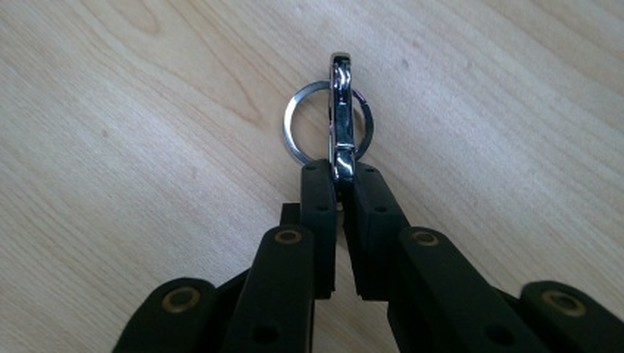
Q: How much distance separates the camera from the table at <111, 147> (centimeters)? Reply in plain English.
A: The depth at the table at <111, 147> is 11.2 cm.
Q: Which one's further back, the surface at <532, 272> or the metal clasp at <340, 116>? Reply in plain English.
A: Comparing the surface at <532, 272> with the metal clasp at <340, 116>, the object at greater depth is the surface at <532, 272>.
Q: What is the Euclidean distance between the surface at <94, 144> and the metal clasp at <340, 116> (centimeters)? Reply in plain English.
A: The Euclidean distance from the surface at <94, 144> to the metal clasp at <340, 116> measures 8.9 cm.
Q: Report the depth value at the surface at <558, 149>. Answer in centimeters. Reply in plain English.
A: Relative to the camera, the surface at <558, 149> sits at a depth of 11.1 cm.
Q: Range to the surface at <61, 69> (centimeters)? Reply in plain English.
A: The z-distance from the camera to the surface at <61, 69> is 11.2 cm.
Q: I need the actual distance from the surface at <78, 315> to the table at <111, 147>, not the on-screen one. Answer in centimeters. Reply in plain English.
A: Measured point to point, the surface at <78, 315> and the table at <111, 147> are 6.1 cm apart.
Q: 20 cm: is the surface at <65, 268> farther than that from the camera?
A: No
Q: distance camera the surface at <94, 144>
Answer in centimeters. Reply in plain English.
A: The surface at <94, 144> sits 11.2 cm from the camera.
